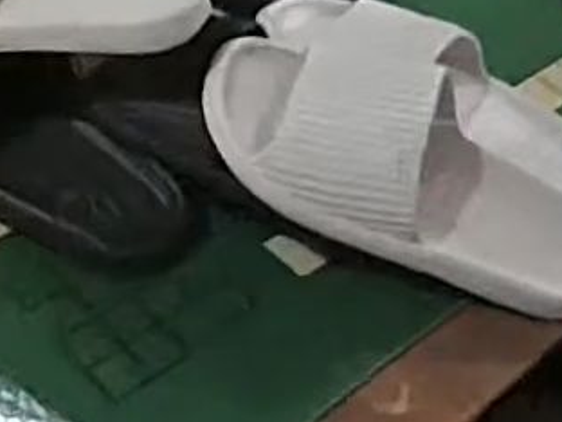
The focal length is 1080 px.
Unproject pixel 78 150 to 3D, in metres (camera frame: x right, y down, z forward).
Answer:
(-0.137, -0.041, 0.742)

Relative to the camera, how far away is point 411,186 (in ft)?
2.265

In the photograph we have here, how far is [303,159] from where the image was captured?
2.262 feet

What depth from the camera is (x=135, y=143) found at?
0.750 m

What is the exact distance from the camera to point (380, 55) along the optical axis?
73.6cm

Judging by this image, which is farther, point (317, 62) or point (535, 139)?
point (535, 139)

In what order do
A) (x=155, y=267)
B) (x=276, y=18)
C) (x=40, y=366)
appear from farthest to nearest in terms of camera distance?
(x=276, y=18) > (x=155, y=267) > (x=40, y=366)

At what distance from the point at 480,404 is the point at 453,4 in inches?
18.28

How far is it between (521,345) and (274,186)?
0.193 meters

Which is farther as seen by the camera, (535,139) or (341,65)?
(535,139)

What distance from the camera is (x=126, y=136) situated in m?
0.750

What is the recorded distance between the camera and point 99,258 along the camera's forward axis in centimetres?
72.8

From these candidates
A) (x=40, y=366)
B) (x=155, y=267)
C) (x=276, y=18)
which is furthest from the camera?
(x=276, y=18)

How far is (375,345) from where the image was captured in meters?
0.696

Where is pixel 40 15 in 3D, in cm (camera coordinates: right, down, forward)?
(-15.4, -12.5, 70.0)

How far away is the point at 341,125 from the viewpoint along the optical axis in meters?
0.689

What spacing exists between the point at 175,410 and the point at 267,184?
0.495 ft

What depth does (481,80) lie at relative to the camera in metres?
0.845

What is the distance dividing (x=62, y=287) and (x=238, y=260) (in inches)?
4.63

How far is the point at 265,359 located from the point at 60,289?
140 millimetres

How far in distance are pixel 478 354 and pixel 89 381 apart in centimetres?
24.7

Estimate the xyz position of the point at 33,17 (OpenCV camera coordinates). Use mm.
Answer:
(-158, -124, 700)

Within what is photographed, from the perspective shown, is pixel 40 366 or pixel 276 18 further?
pixel 276 18
